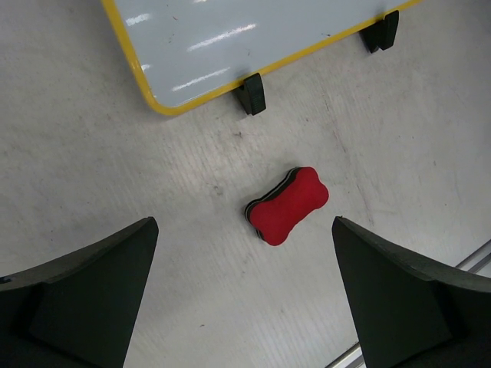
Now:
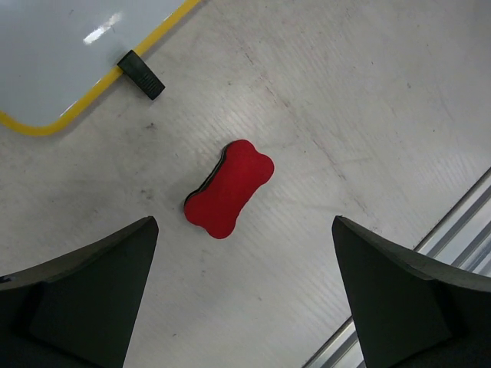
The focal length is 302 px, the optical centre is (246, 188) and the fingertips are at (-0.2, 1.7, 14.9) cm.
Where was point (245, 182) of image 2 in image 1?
[304, 202]
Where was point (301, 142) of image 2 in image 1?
[347, 184]
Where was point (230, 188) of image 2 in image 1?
[292, 204]
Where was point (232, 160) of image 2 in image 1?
[299, 181]
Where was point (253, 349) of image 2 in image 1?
[262, 358]
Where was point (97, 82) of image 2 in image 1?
[218, 87]
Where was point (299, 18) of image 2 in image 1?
[369, 86]
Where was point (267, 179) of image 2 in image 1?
[321, 205]
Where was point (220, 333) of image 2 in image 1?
[240, 335]
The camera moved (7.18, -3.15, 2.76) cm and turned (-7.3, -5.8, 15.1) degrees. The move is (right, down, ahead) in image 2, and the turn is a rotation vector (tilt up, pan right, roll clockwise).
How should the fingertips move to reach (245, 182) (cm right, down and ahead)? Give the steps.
Same point in image 1: (304, 202)
Lens distortion: small
Corrected for the turn = (304, 202) rotated by (7.3, 5.8, -15.1) degrees = (333, 144)
Shift in x = 333 - 245 = 88 px
Pixels from centre = 333 - 246 = 87 px
Depth = (focal length * move right - pixels from centre * move ahead) / shift = (302 * 7.18 - 87 * 2.76) / 88 = (2168.36 - 240.12) / 88 = 1928.24 / 88 = 21.9 cm
Right of the camera = (x - centre x) * depth / focal length = (245 - 246) * 21.9 / 302 = -0.1 cm
Down from the camera = (y - centre y) * depth / focal length = (182 - 188) * 21.9 / 302 = -0.4 cm
From the fingertips = (right, down, depth) - fingertips = (-0.1, -0.4, 21.9) - (-0.2, 1.7, 14.9) = (0.1, -2.1, 7.0) cm
Between the fingers? no
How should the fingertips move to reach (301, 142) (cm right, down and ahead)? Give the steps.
Same point in image 1: (347, 184)
Lens distortion: small
Corrected for the turn = (347, 184) rotated by (7.3, 5.8, -15.1) degrees = (374, 113)
Shift in x = 374 - 301 = 73 px
Pixels from centre = 374 - 246 = 128 px
Depth = (focal length * move right - pixels from centre * move ahead) / shift = (302 * 7.18 - 128 * 2.76) / 73 = (2168.36 - 353.28) / 73 = 1815.08 / 73 = 24.9 cm
Right of the camera = (x - centre x) * depth / focal length = (301 - 246) * 24.9 / 302 = 4.5 cm
Down from the camera = (y - centre y) * depth / focal length = (142 - 188) * 24.9 / 302 = -3.8 cm
From the fingertips = (right, down, depth) - fingertips = (4.5, -3.8, 24.9) - (-0.2, 1.7, 14.9) = (4.7, -5.5, 10.0) cm
Between the fingers? no
